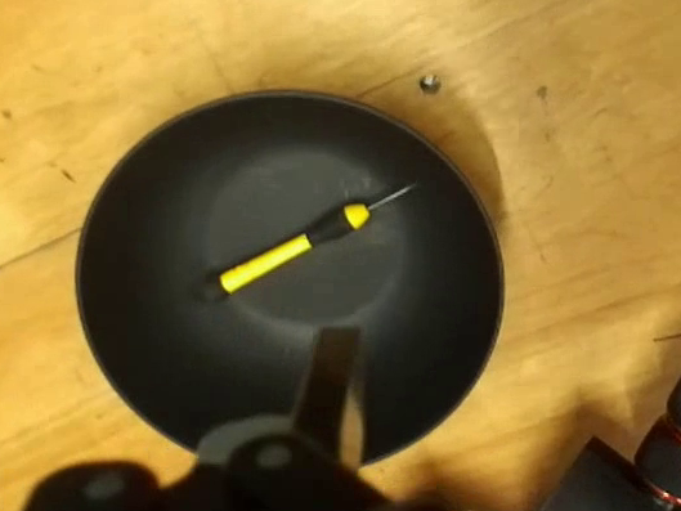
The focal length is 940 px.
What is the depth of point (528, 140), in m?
0.43
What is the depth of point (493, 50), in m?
0.41
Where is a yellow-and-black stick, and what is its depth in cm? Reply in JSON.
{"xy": [348, 220], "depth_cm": 43.1}
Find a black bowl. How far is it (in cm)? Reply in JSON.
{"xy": [261, 158], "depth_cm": 42.3}
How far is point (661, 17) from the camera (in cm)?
40.7
